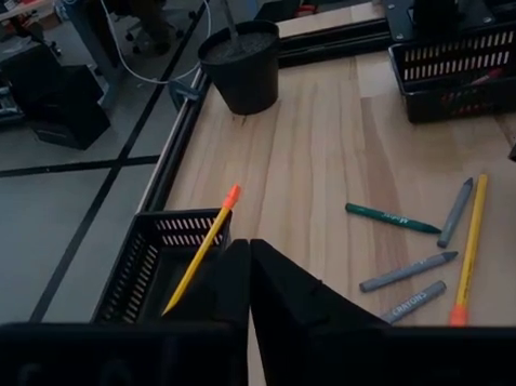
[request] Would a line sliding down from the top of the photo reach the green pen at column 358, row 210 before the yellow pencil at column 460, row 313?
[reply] yes
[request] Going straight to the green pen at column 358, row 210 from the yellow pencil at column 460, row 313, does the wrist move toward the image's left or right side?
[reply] left
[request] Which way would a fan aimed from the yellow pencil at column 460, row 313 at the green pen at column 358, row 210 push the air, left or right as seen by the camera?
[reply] left
